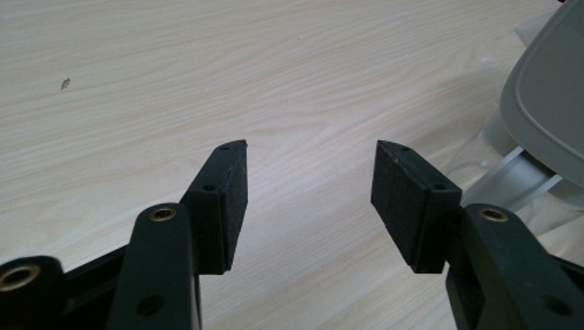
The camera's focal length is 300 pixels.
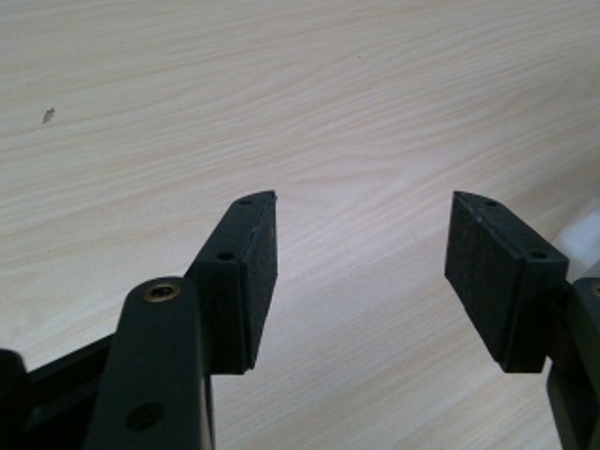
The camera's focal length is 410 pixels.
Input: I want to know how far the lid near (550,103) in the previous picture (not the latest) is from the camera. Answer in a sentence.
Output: The range from the camera to the lid near (550,103) in the previous picture (not the latest) is 4.9 inches.
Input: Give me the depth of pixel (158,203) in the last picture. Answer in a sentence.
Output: Seen from the camera, pixel (158,203) in the last picture lies at a depth of 9.4 inches.
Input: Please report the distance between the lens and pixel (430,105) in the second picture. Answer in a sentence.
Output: The z-distance from the camera to pixel (430,105) in the second picture is 12.0 inches.
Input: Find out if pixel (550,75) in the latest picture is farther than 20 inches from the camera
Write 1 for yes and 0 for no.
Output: 0
